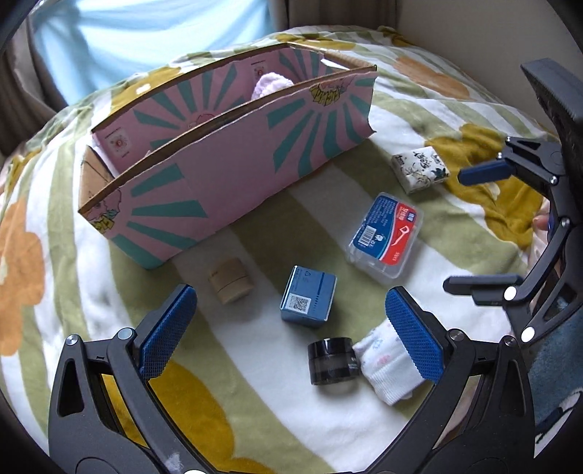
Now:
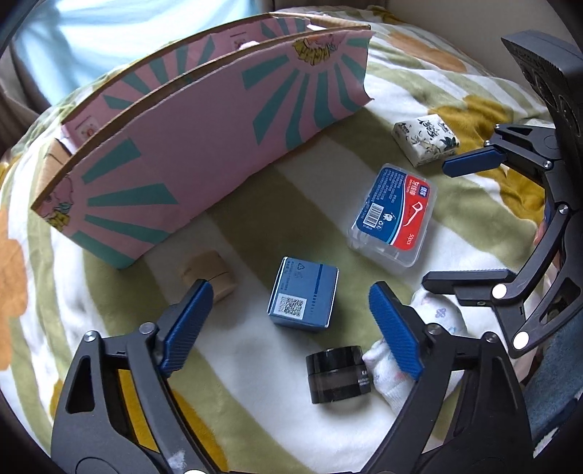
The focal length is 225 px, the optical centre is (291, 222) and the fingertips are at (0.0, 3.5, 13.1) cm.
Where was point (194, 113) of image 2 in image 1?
[228, 147]
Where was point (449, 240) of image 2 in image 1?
[432, 257]
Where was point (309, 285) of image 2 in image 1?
[313, 288]
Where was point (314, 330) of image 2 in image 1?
[314, 325]
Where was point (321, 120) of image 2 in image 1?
[329, 152]
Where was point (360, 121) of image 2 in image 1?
[363, 151]
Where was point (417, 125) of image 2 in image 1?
[412, 157]
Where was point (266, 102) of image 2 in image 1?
[285, 138]
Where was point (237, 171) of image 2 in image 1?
[257, 193]
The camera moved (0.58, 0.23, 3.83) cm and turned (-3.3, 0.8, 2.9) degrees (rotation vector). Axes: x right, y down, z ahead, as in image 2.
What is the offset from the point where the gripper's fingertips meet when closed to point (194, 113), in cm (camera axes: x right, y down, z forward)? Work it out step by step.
Same point in image 1: (228, 147)
Lens distortion: too large to triangulate
Depth by eye: about 11.4 cm
Right of the camera: about -5.8 cm
Down from the camera: about -6.5 cm
From the fingertips = (right, down, depth) - fingertips = (-5.8, -6.5, 11.4) - (0.0, 3.5, 13.1) = (-5.8, -10.0, -1.7) cm
Would the fingertips close on that exact spot? no
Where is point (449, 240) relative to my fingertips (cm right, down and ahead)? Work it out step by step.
Same point in image 1: (432, 257)
Lens distortion: too large to triangulate
Depth by eye: about 15.2 cm
Right of the camera: about 13.0 cm
Down from the camera: about 1.4 cm
From the fingertips = (right, down, depth) - fingertips = (13.0, 1.4, 15.2) - (0.0, 3.5, 13.1) = (13.0, -2.1, 2.1) cm
Would the fingertips close on that exact spot? no
